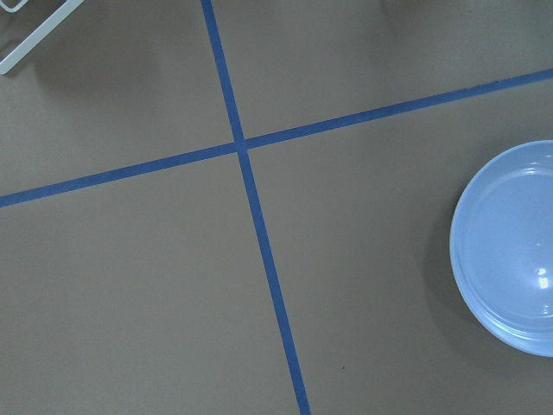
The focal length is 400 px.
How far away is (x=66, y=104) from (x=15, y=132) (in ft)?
0.181

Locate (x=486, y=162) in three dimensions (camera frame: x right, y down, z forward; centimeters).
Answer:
(21.3, -4.7, 40.7)

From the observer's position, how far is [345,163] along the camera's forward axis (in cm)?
39.7

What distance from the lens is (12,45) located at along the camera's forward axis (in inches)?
15.25

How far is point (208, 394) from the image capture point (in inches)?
14.89

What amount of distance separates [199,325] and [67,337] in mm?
123

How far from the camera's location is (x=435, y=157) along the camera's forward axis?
403mm

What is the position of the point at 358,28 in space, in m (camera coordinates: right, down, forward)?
(0.083, -0.183, 0.407)

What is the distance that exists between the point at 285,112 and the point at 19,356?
34.2 cm

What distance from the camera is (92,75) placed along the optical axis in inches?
15.36

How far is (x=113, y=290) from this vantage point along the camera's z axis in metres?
0.380

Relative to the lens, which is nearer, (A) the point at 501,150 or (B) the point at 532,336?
(B) the point at 532,336

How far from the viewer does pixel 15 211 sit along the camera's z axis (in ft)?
1.244

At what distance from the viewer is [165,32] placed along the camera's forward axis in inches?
15.61

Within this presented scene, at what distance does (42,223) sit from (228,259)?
179 millimetres

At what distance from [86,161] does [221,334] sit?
0.689 ft

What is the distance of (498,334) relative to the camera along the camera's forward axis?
36.9 cm

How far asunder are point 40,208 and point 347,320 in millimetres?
313

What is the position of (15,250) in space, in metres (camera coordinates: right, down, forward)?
(-0.247, 0.039, 0.377)
